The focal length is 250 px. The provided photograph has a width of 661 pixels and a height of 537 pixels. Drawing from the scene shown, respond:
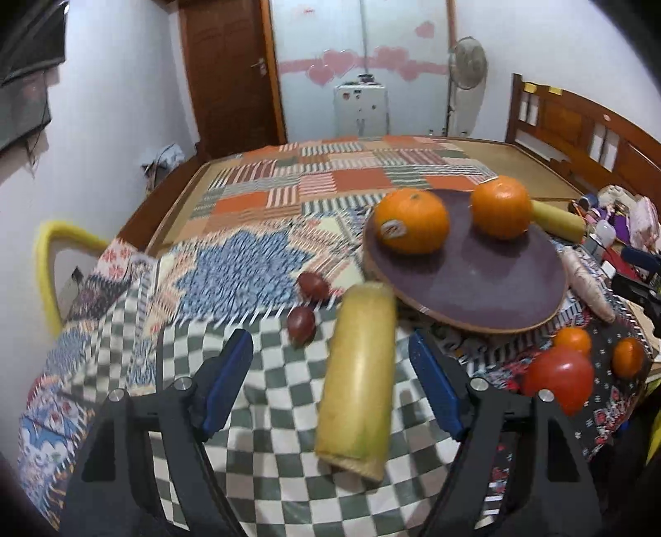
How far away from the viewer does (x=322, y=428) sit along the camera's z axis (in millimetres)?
102

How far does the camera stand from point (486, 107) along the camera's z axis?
1.382 meters

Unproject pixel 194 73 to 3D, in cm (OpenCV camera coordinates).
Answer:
(-137.5, -194.7, 171.7)

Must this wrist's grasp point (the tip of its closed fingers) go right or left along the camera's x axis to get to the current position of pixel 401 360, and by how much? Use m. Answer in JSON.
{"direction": "right", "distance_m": 0.045}

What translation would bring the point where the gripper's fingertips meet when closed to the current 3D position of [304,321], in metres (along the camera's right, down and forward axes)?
(-0.018, 0.002, 0.036)

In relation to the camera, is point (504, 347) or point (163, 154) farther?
point (163, 154)

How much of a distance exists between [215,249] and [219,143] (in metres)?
2.660

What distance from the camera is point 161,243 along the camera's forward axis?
62.5 cm

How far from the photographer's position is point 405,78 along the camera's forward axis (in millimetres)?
1599

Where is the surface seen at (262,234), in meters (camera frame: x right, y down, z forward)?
(-0.077, -0.036, 0.274)

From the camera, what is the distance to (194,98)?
75.05 inches

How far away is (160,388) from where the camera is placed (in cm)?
14.0

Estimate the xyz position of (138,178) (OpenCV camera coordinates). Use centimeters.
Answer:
(-132.5, -60.5, 129.7)

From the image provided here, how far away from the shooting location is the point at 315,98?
169.8cm

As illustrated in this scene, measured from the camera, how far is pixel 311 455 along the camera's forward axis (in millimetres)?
109

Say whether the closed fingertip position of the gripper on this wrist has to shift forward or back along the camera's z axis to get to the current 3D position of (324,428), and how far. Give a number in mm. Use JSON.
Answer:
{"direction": "back", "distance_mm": 30}

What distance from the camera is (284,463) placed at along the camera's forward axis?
10.4 centimetres

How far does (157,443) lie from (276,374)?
0.328 feet

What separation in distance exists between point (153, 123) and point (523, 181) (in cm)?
245.1

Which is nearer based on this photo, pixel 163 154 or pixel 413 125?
pixel 163 154

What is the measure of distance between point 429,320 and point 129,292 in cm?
29.9

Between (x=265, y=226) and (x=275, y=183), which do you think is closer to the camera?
(x=265, y=226)

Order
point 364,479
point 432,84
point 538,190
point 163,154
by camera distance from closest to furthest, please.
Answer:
1. point 364,479
2. point 538,190
3. point 163,154
4. point 432,84

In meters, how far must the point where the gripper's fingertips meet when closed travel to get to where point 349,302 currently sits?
0.026

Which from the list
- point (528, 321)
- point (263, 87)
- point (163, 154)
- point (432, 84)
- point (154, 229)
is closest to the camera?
point (528, 321)

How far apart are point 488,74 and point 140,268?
2230mm

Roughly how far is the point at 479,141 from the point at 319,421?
167.5 centimetres
